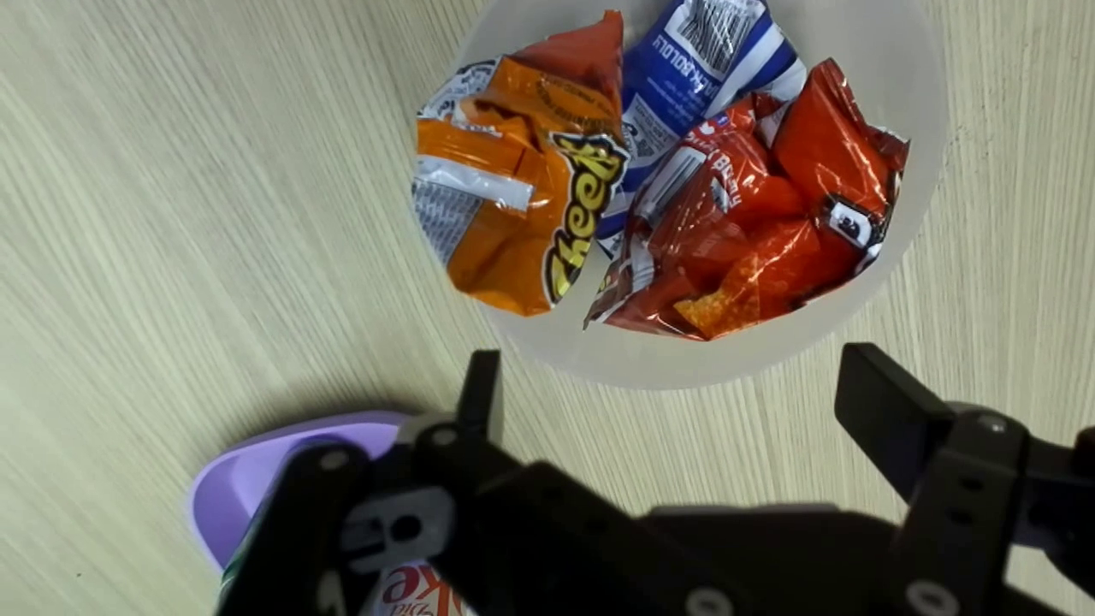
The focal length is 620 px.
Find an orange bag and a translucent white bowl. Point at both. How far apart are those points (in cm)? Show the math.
Orange bag: pixel (523, 152), depth ≈ 19.3 cm
Translucent white bowl: pixel (873, 32), depth ≈ 30.4 cm
Offset in the image plane ≈ 18.5 cm
Depth offset = 30.4 − 19.3 = 11.1 cm
Straight-line distance = √(offset in the image plane² + depth offset²) = √(18.5² + 11.1²) = 21.6 cm
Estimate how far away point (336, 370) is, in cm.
38.2
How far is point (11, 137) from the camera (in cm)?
31.1
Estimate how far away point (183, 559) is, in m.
0.449
